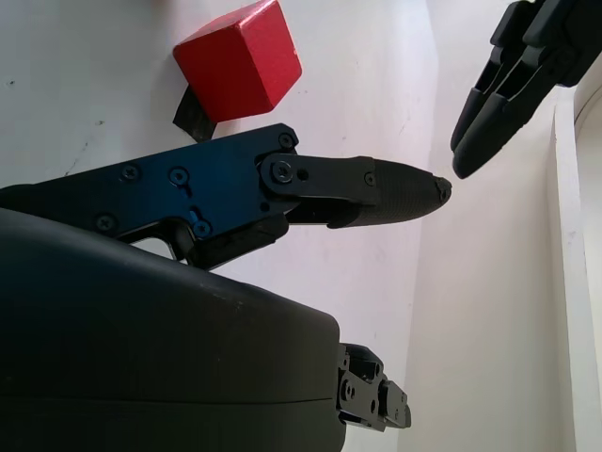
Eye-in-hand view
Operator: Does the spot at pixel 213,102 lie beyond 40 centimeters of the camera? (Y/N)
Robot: N.
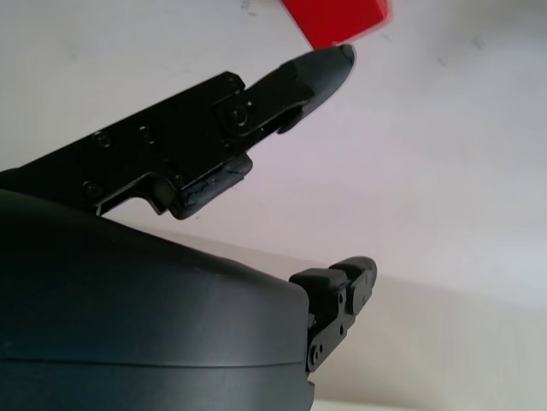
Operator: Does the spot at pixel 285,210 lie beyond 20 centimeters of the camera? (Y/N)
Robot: Y.
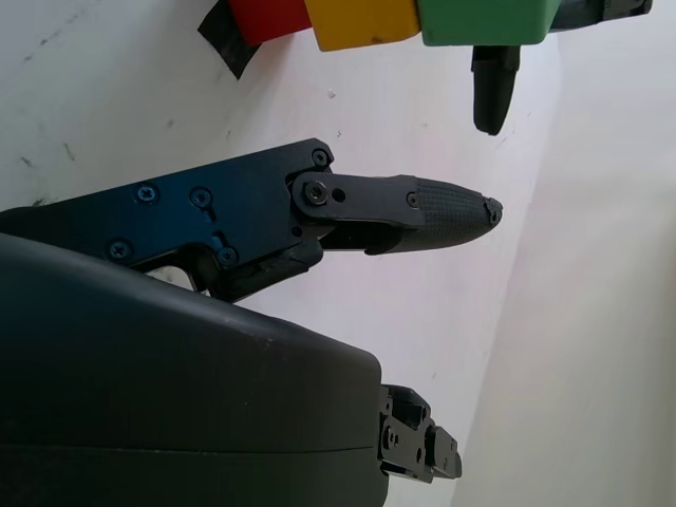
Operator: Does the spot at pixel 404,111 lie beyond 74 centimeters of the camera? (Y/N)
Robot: N.
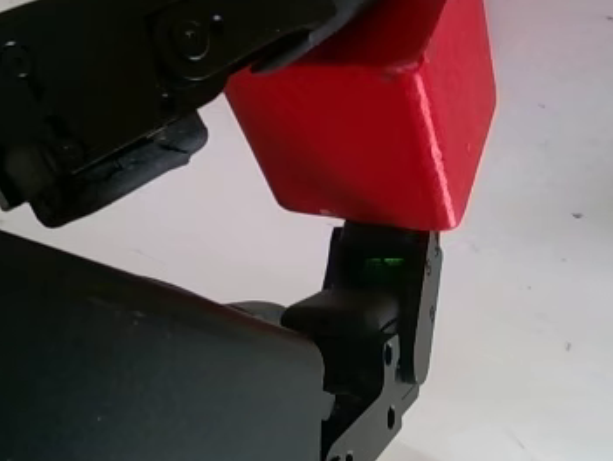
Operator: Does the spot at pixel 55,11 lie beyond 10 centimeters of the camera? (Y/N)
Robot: N.
